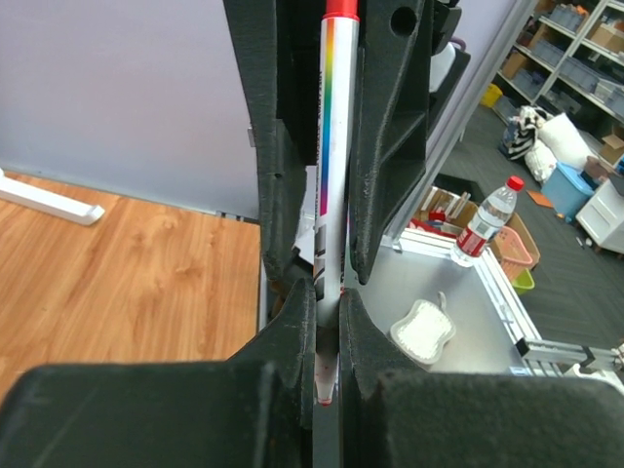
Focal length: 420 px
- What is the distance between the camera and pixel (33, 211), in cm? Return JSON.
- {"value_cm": 68}
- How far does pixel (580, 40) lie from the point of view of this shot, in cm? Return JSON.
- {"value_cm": 424}
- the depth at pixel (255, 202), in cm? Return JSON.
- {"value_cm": 89}
